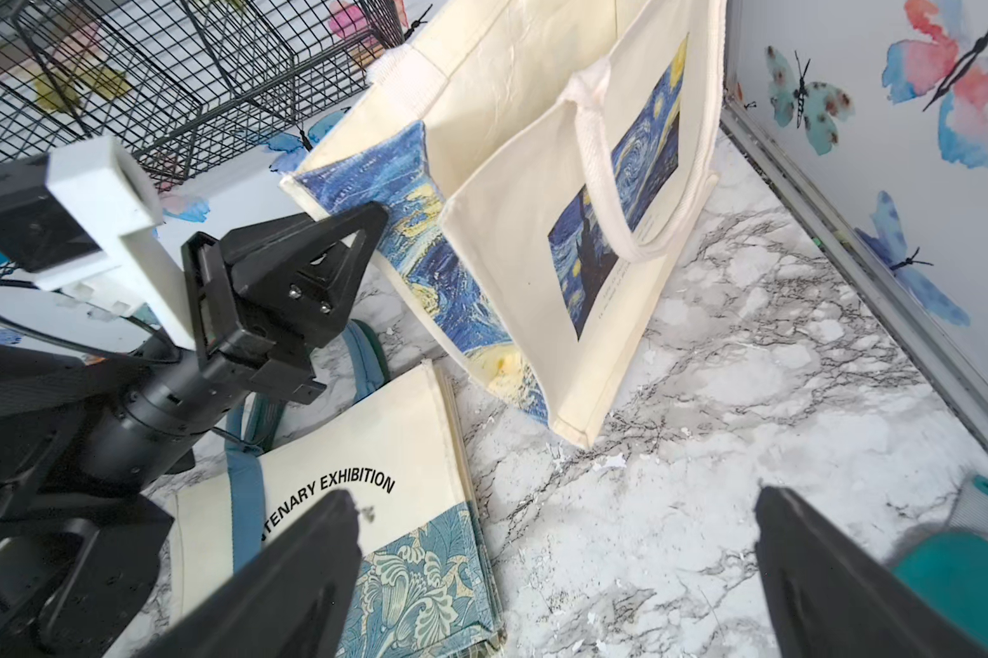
lateral gap from the fingertips to the printed painting at pixel [583, 257] - right: 2.4 cm
lateral gap from the fingertips to the bag at pixel [520, 143] - left: 1.4 cm
gripper advance to level with the bag at pixel [520, 143] - 14.7 cm
Up/down to aim the fingers at the bag at pixel [520, 143] (camera frame) - up
range to the printed painting at pixel [583, 257] - 30.8 cm
